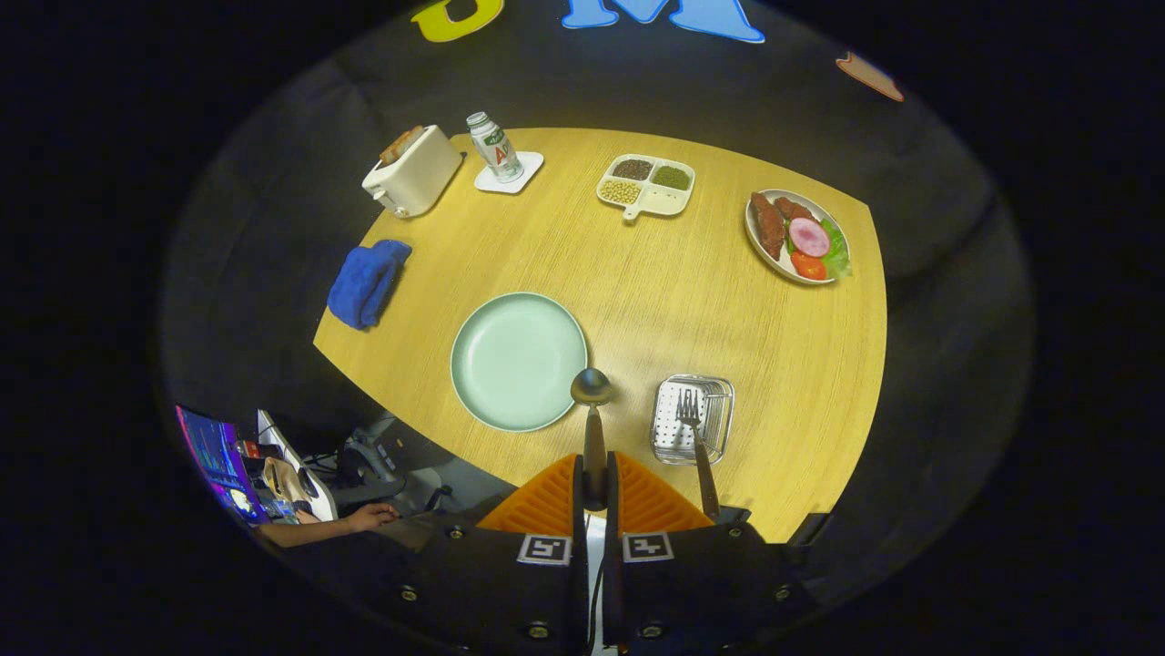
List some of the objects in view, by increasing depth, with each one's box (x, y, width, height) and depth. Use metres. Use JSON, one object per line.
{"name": "red tomato", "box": [792, 251, 34, 30], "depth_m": 0.366}
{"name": "plate of food", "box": [745, 190, 106, 95], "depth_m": 0.372}
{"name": "white bottle", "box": [467, 112, 57, 70], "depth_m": 0.392}
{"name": "light green plate", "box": [451, 292, 137, 140], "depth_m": 0.417}
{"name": "blue towel", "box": [328, 240, 83, 90], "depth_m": 0.428}
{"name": "white divided tray", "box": [596, 153, 99, 71], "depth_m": 0.448}
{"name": "white toaster", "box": [362, 125, 101, 93], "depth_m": 0.451}
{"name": "plate of food", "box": [596, 153, 99, 72], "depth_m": 0.461}
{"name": "white square coaster", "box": [474, 151, 70, 43], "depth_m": 0.530}

